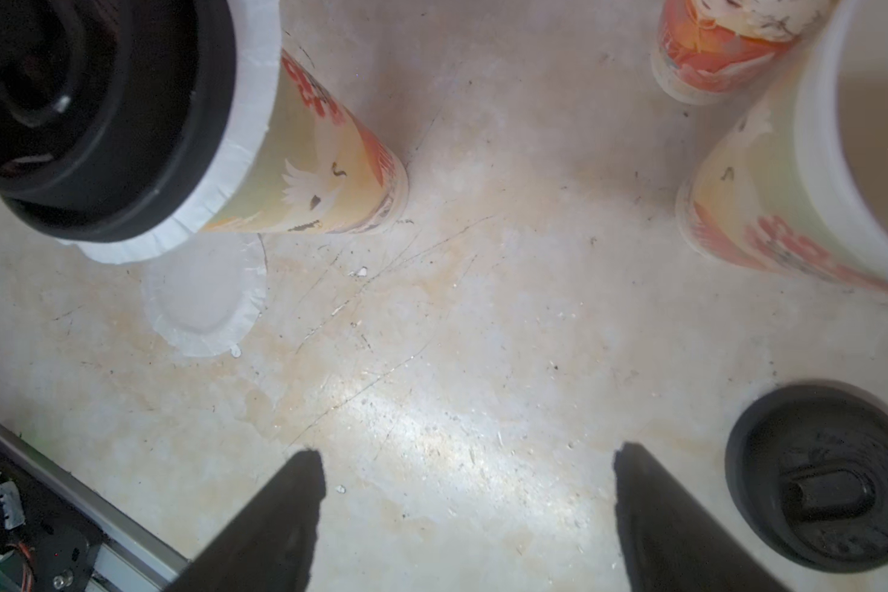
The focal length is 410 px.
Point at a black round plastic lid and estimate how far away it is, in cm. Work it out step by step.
Location: (824, 463)
Edges: (774, 548), (880, 410)
Span in the image = √((880 − 774)² + (548 − 410)²) = 174 px
Real span ≈ 8.7 cm
Depth = focal length × real span / span in the image = 410 × 8.7 / 174 = 20.5 cm
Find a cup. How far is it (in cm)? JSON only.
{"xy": [788, 204], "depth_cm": 11.1}
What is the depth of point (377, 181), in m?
0.23
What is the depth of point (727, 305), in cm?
23.7
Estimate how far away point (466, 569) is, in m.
0.27
